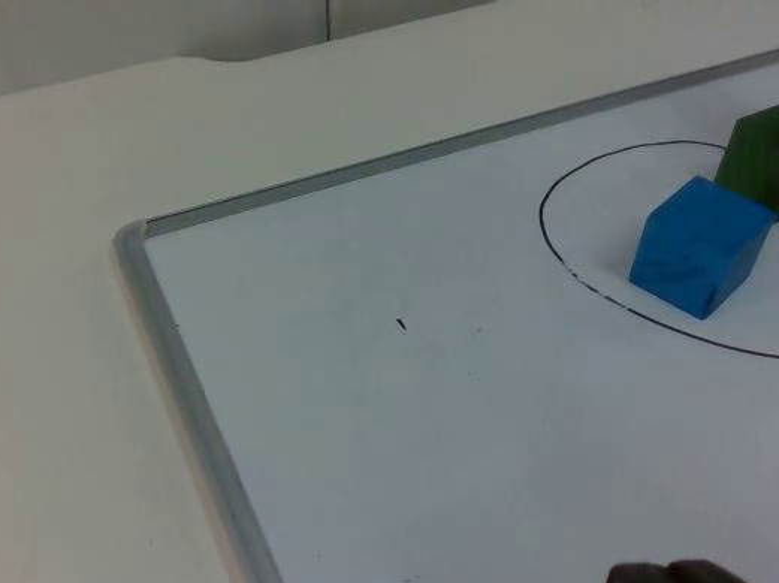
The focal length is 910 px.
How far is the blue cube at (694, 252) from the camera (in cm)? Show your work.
Physical size ≈ 6.7 cm
Opposite edges: (670, 302), (726, 190)
Size in the image = √((726 − 670)² + (302 − 190)²) = 125 px
Distance from the camera = focal length × physical size / size in the image = 910 × 6.7 / 125 = 48.8 cm
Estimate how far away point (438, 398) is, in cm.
49.0
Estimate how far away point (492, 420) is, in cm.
47.9
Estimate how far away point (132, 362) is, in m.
0.516
